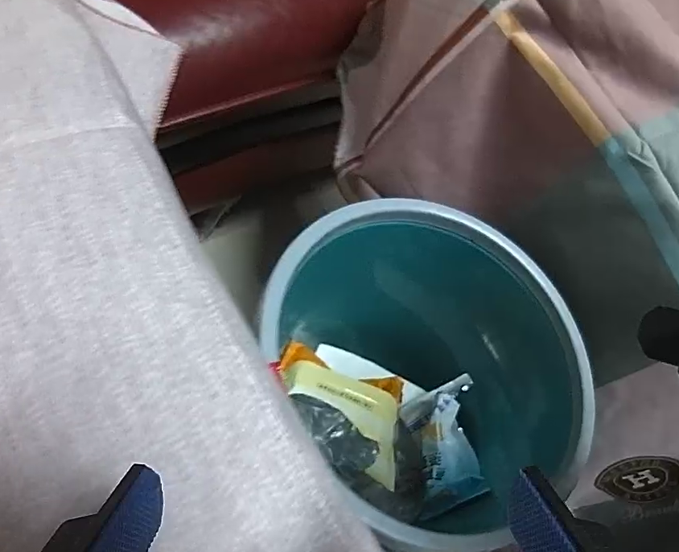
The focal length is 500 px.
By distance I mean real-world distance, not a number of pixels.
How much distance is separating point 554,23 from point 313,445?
34.0 centimetres

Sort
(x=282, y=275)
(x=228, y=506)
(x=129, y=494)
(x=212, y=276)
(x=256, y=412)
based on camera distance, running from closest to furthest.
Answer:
1. (x=129, y=494)
2. (x=228, y=506)
3. (x=256, y=412)
4. (x=212, y=276)
5. (x=282, y=275)

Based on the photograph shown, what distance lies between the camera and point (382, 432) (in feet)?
1.152

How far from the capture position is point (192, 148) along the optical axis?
0.543 metres

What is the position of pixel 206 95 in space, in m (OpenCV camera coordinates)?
(-0.130, -0.183, 0.459)

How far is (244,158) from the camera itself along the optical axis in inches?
24.84

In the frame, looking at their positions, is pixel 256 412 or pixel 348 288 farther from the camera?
pixel 348 288

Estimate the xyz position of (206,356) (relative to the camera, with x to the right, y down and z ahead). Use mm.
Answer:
(-49, 29, 176)

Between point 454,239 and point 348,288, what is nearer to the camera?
point 454,239

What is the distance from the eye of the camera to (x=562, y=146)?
0.331 m

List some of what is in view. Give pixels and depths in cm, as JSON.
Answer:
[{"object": "blue trash bin", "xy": [575, 376], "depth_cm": 31.9}]

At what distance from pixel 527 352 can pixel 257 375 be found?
0.259 metres

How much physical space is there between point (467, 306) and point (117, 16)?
1.331 ft

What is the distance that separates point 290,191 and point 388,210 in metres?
0.580

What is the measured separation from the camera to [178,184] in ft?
1.929

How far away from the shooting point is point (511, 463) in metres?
0.352

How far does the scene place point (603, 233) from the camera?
0.321 m

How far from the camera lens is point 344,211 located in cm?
32.0
